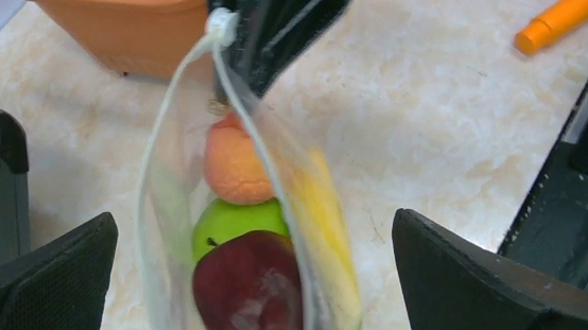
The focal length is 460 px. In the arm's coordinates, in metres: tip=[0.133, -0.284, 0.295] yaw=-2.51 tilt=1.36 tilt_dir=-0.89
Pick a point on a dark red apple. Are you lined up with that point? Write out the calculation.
Dark red apple: at (247, 289)
Spot straight below the gripper: (300, 282)
Gap right in the picture ~ -0.025 m
Gap up in the picture ~ -0.003 m
Picture right, in the arm's axes = (cos(yaw), sin(yaw)) = (cos(-2.51), sin(-2.51)) = (-0.807, -0.590)
Picture up, in the arm's axes = (-sin(yaw), cos(yaw)) = (0.590, -0.807)
Move = gap right * picture right + gap up * picture up = -0.025 * (-0.807, -0.590) + (-0.003) * (0.590, -0.807) = (0.018, 0.017) m
Target = tip + move = (0.133, -0.284) + (0.018, 0.017) = (0.151, -0.267) m
Distance to move = sqrt(0.018**2 + 0.017**2) = 0.025 m
Lined up (within 0.02 m)? 0.025 >= 0.02, so no
